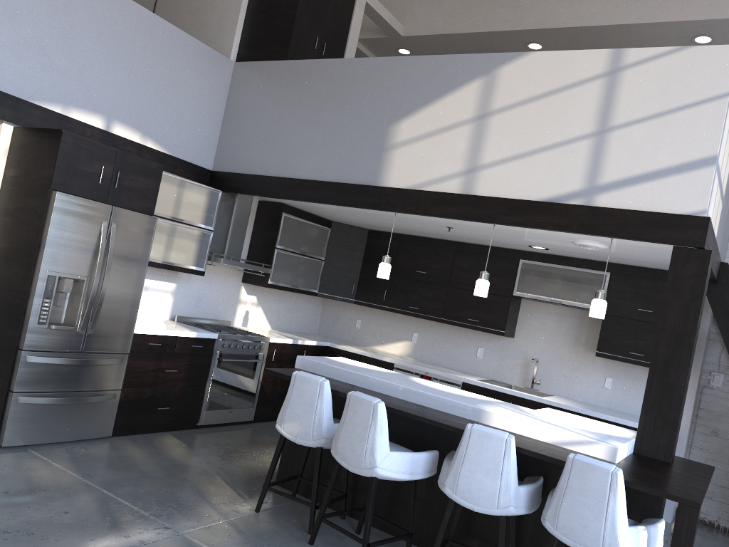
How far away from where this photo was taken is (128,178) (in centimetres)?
474

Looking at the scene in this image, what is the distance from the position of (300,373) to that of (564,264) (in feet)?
11.2

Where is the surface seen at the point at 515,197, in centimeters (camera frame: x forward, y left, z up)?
(456, -109, 62)

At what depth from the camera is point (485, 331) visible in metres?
6.64

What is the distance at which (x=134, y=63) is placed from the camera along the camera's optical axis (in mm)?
5316

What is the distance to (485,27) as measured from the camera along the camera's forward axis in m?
6.97

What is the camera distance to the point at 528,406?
5981 mm

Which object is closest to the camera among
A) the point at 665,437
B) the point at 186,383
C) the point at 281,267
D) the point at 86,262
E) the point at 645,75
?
the point at 665,437

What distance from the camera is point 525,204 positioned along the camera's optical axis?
4.49 m

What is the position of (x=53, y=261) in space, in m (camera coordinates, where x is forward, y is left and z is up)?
(4.29, 2.11, 0.15)

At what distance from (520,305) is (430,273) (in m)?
1.04

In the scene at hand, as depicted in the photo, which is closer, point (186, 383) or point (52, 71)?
point (52, 71)

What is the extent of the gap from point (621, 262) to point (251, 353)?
11.9 feet

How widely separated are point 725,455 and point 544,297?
7.35 feet

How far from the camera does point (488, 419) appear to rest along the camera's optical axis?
3.88 m

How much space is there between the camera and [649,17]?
6.07m

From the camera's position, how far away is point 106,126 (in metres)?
5.19

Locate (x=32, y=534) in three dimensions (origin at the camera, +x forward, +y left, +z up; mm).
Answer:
(3142, 1653, -1250)

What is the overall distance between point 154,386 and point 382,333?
3.14 meters

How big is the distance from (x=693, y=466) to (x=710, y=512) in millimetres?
2686

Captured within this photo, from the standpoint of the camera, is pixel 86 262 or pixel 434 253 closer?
pixel 86 262

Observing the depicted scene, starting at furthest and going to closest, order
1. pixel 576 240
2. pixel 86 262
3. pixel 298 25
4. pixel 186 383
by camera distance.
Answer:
pixel 298 25 > pixel 186 383 > pixel 576 240 > pixel 86 262

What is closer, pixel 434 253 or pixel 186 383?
pixel 186 383
